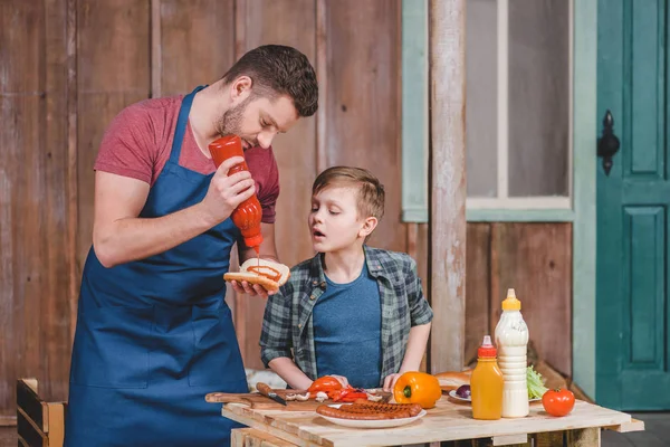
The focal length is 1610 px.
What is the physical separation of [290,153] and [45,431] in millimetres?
3288

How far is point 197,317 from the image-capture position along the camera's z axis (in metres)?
4.96

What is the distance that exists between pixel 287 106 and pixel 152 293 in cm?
69

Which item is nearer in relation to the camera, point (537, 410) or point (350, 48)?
point (537, 410)

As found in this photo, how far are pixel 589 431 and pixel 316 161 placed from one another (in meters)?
4.58

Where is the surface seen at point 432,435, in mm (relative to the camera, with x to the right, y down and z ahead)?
(234, 506, 3841)

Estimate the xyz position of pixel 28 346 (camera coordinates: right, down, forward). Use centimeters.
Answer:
(-171, 69, 894)

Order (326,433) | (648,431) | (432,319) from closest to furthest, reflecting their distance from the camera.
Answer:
(326,433) → (432,319) → (648,431)

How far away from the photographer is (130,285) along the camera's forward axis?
4775 millimetres

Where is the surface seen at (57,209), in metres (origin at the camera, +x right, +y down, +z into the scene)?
(-1.53, -0.08, 8.88)

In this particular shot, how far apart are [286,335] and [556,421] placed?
1532mm

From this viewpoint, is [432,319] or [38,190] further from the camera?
[38,190]

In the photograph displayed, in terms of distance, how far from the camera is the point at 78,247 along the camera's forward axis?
8.84 metres

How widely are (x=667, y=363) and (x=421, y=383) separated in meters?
5.35

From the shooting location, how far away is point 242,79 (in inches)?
182

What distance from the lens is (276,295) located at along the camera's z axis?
552cm

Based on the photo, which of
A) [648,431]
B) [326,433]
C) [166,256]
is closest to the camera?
[326,433]

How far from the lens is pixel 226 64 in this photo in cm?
875

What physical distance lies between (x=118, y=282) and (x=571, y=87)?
4938 mm

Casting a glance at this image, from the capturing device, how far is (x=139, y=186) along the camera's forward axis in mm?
4575

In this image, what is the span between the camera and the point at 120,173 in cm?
451

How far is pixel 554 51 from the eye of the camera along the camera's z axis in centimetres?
929

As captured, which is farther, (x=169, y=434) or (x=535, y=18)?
(x=535, y=18)
